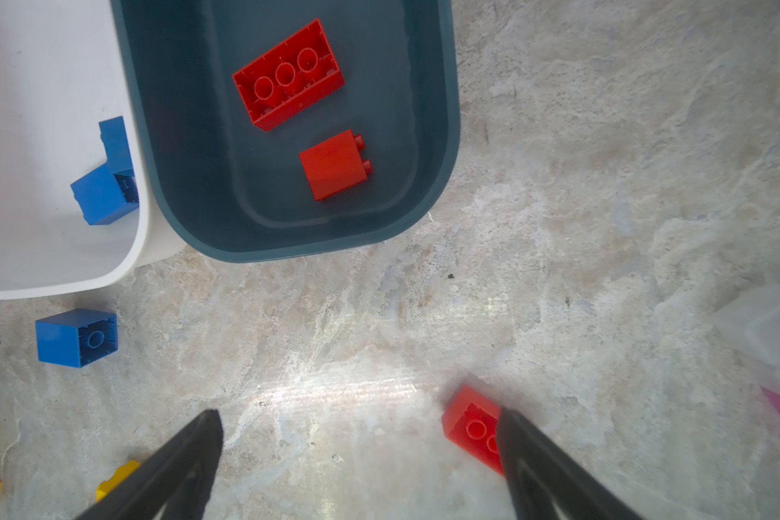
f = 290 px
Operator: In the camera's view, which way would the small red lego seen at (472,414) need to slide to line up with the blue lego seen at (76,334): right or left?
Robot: left
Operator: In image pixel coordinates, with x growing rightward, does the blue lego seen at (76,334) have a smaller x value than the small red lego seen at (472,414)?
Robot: yes
